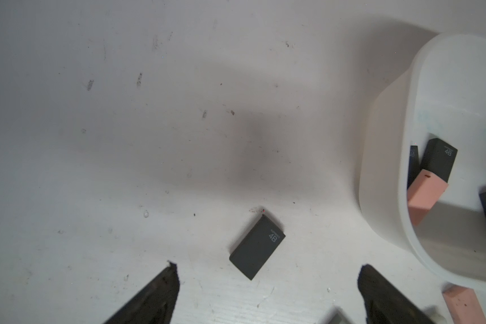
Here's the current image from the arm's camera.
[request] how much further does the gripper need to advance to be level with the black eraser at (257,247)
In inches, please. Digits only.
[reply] 2.0
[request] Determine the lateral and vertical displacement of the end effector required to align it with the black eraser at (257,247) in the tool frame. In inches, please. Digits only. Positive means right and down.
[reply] -0.3, 1.6
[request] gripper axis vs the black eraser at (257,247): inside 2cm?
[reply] no
